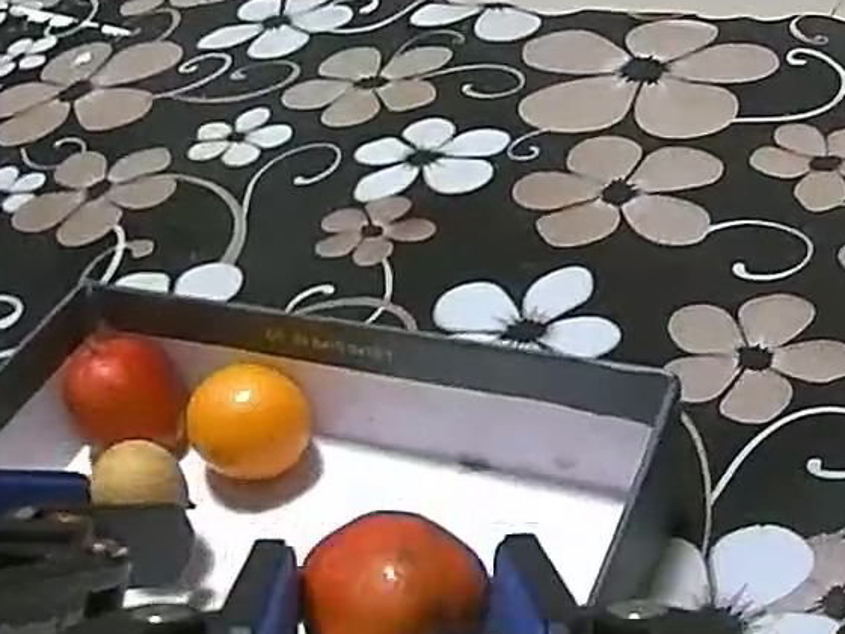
Name the side of the orange near [248, 415] where the red apple-like fruit near [390, 586] is, right or left.
Answer: Right
Which of the orange near [248, 415] or the red apple-like fruit near [390, 586] would a ball rolled straight from the camera at constant speed take longer to hit, if aimed at each in turn?
Answer: The orange
If the camera focused exactly on the red apple-like fruit near [390, 586], would the orange near [248, 415] be blurred because it lies behind the focus or in front of the focus?
Answer: Behind the focus
Split the photo with one vertical cut so the orange near [248, 415] and the red apple-like fruit near [390, 586] land in different parts: is the orange near [248, 415] in the right or left part?
Answer: Left
